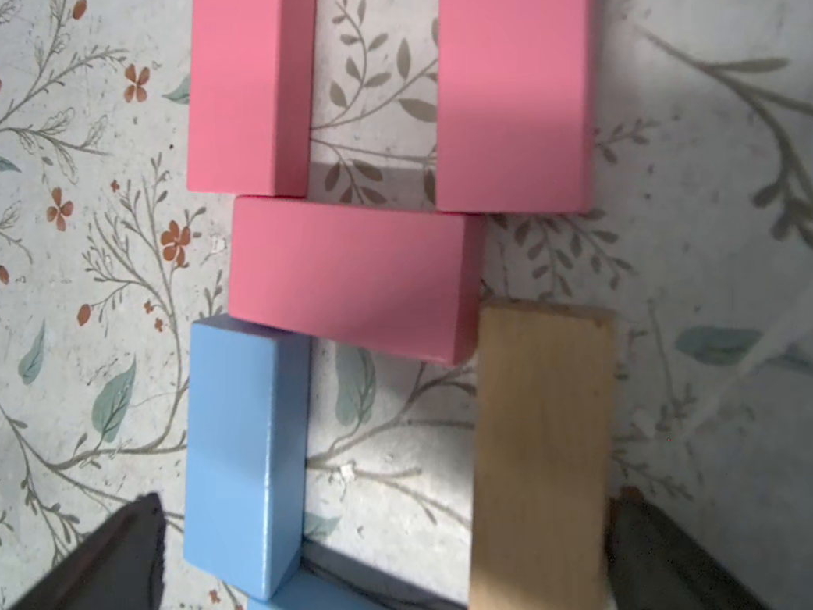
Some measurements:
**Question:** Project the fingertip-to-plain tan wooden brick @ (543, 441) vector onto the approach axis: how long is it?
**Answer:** about 0.010 m

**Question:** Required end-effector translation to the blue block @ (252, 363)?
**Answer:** left by 0.035 m, up by 0.004 m, forward by 0.038 m

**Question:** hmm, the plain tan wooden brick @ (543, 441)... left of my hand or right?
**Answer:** right

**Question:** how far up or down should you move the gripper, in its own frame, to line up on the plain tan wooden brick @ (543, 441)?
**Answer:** up by 0.011 m

